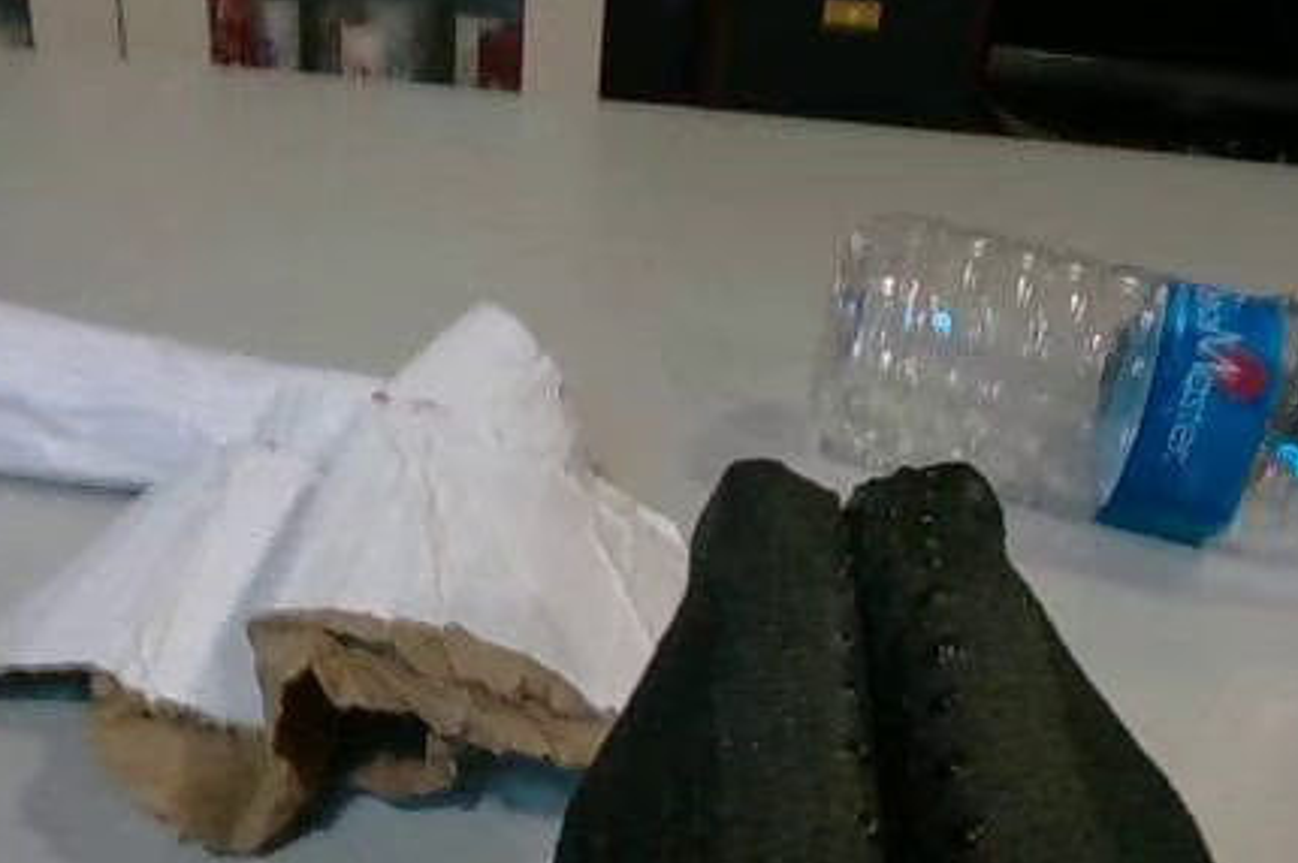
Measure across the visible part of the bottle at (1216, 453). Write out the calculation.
Real size ≈ 4.8 cm
Opposite edges: (1198, 542), (1250, 297)
Size in pixels = √((1250 - 1198)² + (542 - 297)²) = 250 px
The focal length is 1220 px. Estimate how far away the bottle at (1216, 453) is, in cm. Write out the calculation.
Distance = focal length × real size / size in pixels = 1220 × 4.8 / 250 = 23.4 cm
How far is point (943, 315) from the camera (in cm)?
24.0
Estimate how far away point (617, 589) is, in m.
0.177
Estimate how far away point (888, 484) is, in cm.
9.6
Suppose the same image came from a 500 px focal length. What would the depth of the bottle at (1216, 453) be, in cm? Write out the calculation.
Distance = focal length × real size / size in pixels = 500 × 4.8 / 250 = 9.6 cm
